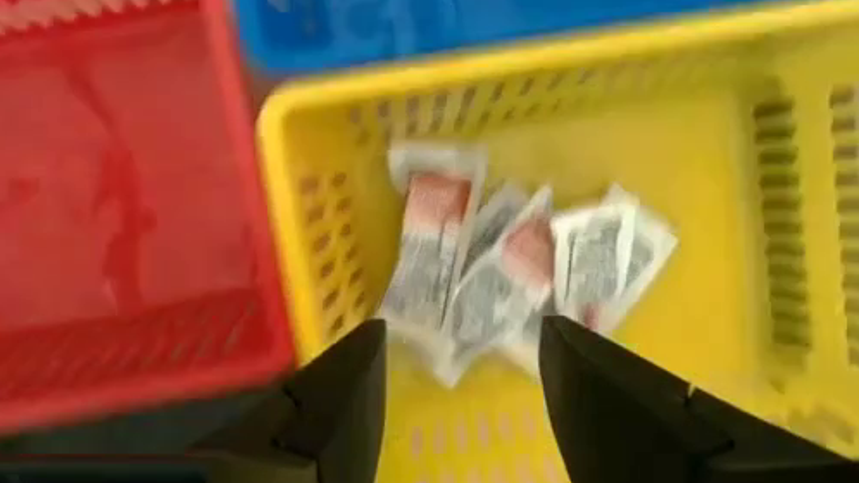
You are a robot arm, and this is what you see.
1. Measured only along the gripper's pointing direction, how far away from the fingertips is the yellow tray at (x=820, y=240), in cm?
Roughly 5.0 cm ahead of the tips.
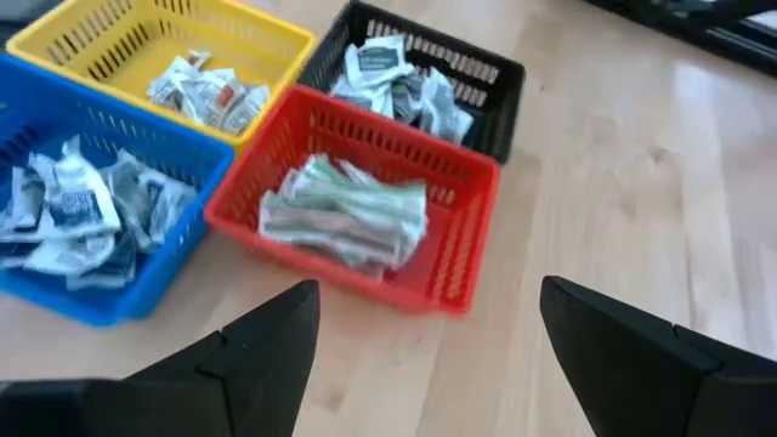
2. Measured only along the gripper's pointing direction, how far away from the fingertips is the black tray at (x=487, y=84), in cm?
Roughly 26.0 cm ahead of the tips.
